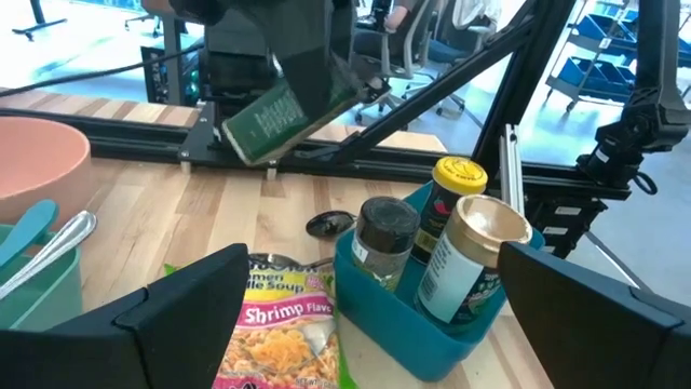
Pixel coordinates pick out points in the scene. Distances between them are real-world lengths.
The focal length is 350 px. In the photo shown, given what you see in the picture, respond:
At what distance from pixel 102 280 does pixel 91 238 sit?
0.060 m

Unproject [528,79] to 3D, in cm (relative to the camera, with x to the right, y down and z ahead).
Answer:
(23.1, -15.1, 44.2)

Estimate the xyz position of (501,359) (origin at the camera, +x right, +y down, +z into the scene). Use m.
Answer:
(0.131, 0.137, 0.295)

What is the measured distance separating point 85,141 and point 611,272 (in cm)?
216.0

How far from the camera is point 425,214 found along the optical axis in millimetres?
349

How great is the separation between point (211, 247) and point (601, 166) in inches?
23.90

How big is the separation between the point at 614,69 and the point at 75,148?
4.682 metres

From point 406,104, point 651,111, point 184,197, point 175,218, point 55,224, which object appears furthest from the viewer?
point 651,111

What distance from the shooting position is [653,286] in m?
1.708

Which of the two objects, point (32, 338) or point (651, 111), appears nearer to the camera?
point (32, 338)

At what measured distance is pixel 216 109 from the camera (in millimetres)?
426

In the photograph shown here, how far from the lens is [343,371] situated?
252mm

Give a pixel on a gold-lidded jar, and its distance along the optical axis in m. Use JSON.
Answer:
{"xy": [473, 257], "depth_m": 0.253}

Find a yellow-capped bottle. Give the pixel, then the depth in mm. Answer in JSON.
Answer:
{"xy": [456, 180], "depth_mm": 314}

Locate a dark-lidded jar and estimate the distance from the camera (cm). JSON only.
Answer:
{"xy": [385, 240], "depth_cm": 24.5}

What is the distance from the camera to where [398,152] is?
0.537 m

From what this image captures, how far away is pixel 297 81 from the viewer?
0.647 feet

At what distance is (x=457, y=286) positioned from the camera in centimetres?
27.2

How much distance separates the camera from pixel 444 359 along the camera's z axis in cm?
23.9

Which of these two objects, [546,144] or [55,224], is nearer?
[55,224]
